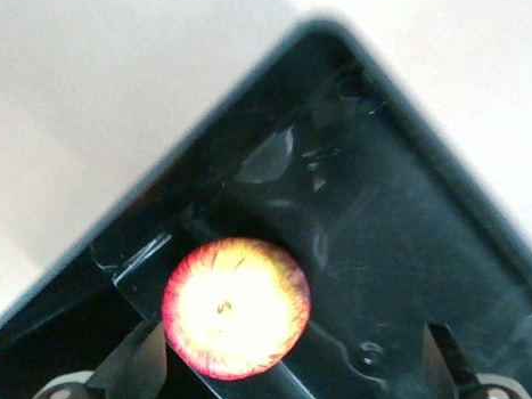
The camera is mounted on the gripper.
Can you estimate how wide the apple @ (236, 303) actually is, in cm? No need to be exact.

Approximately 7 cm.

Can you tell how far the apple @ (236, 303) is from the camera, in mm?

The camera is 207 mm from the apple @ (236, 303).

